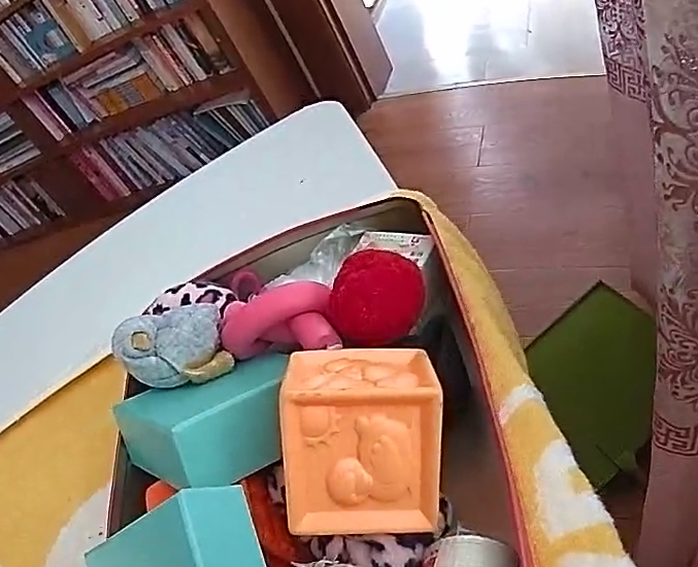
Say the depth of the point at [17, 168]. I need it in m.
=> about 2.000 metres
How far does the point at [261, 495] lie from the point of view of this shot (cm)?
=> about 25.4 centimetres
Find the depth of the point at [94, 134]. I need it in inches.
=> about 73.4 inches
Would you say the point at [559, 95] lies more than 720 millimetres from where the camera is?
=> yes
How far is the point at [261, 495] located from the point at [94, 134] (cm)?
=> about 187.4 centimetres
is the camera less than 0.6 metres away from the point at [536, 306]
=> no
